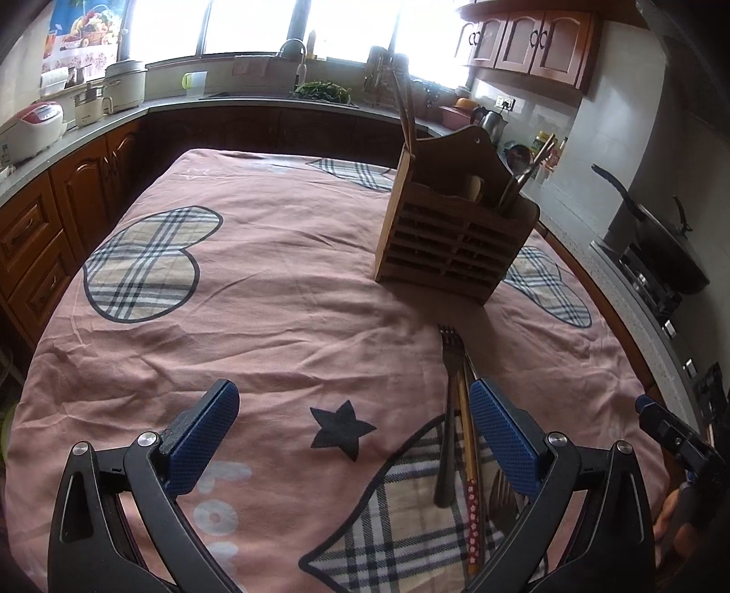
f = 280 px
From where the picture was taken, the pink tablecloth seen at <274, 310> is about 24.2 centimeters away.
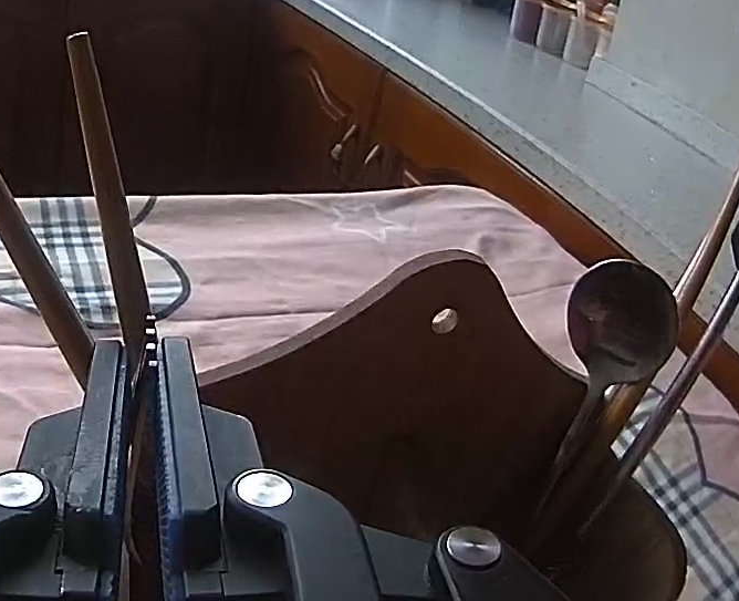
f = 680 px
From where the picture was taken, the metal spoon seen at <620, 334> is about 18.1 centimeters away.
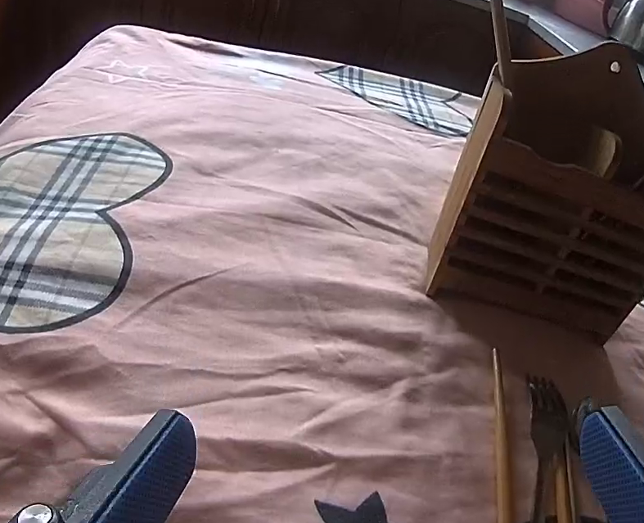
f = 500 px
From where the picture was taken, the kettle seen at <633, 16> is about 119.8 centimeters away.
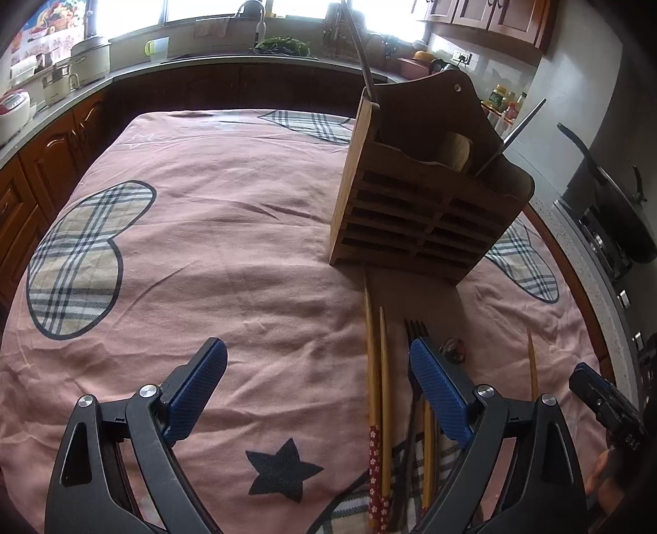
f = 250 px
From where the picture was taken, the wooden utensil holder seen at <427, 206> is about 16.8 centimeters away.
